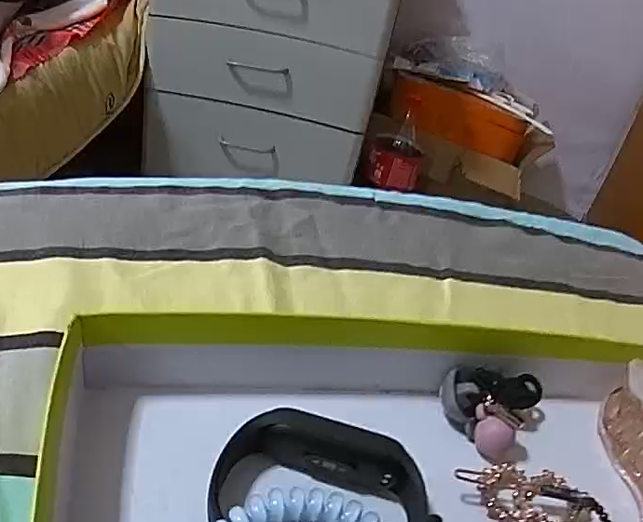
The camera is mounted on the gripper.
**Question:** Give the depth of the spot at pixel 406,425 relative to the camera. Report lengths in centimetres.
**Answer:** approx. 19.3 cm

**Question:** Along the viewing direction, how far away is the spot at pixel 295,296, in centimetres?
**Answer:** approx. 23.6 cm

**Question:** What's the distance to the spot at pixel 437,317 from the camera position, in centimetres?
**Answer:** approx. 24.9 cm

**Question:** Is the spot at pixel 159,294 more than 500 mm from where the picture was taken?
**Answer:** no

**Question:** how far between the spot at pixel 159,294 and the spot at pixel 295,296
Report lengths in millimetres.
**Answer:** approx. 55 mm

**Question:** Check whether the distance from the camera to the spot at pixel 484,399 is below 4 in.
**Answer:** no

